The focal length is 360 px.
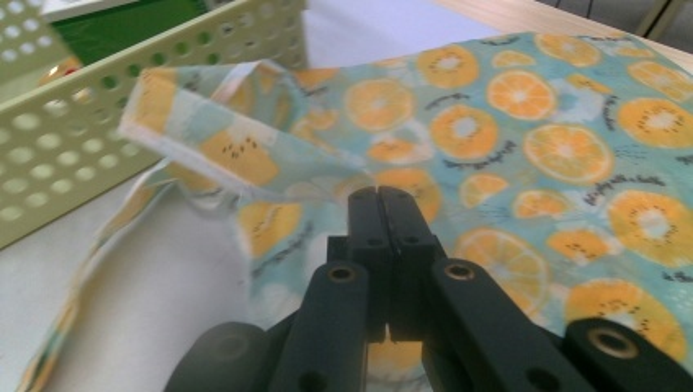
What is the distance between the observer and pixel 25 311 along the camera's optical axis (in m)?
0.199

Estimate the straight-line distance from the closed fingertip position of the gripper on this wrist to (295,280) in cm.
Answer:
7.4

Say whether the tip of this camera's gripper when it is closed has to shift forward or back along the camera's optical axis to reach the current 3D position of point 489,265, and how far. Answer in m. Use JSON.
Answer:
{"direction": "forward", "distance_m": 0.075}

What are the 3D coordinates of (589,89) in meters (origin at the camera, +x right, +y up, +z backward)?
(0.178, 0.079, -0.256)

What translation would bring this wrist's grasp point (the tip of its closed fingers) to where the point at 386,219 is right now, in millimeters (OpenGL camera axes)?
(2, 2, 21)

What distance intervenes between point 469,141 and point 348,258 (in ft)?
0.601

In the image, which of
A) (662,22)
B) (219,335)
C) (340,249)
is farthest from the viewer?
(662,22)

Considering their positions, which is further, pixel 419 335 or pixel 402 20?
pixel 402 20

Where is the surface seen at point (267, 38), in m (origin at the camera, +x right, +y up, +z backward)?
(-0.054, 0.110, -0.245)

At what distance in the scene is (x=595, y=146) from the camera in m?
0.229

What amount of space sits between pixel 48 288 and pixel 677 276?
34.4cm

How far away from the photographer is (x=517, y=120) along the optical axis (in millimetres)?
245

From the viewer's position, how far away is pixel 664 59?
0.279 m

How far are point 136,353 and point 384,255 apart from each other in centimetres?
16.7

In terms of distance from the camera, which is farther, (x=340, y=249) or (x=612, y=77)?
(x=612, y=77)

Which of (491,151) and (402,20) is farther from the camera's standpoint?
(402,20)

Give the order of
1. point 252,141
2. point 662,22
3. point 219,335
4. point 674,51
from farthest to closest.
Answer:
point 662,22 → point 674,51 → point 252,141 → point 219,335

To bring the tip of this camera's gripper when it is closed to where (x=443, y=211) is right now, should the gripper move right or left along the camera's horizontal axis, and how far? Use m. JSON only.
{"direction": "right", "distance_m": 0.049}

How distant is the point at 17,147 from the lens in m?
0.190

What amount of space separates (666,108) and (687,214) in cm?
8.6

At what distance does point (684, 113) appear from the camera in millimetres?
235

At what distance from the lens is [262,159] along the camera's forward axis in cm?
14.0

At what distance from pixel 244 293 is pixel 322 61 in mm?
206

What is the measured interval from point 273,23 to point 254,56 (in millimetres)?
26

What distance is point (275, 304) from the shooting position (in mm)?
170

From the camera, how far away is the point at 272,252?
17.6 cm

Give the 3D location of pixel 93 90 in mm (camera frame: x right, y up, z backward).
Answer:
(-139, 59, -195)
